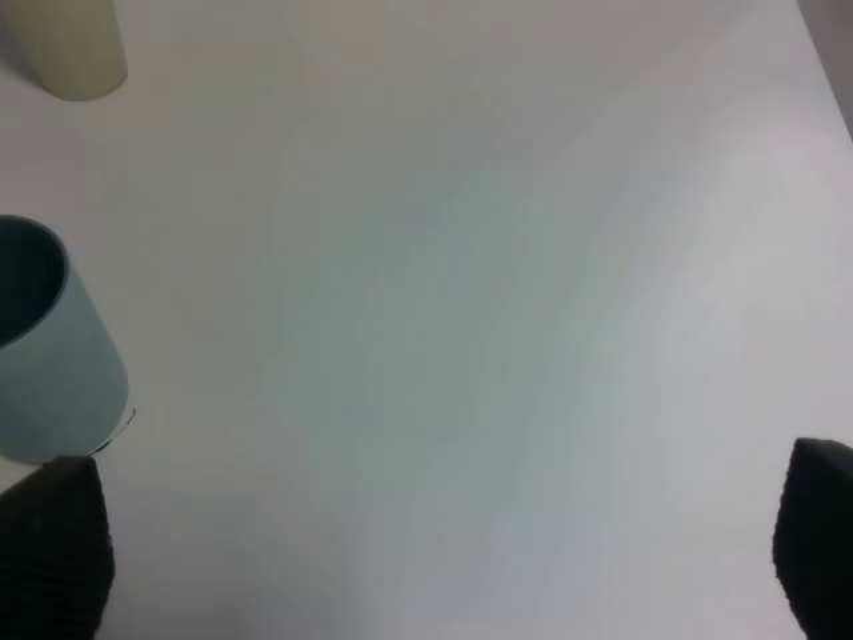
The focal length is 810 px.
Would the dull teal-green cup at pixel (63, 376) be on the right or left hand side of a person facing the camera head-on?
=> Right
Swiping the dull teal-green cup at pixel (63, 376) away from the gripper: right or left, from the camera's view?
=> Left
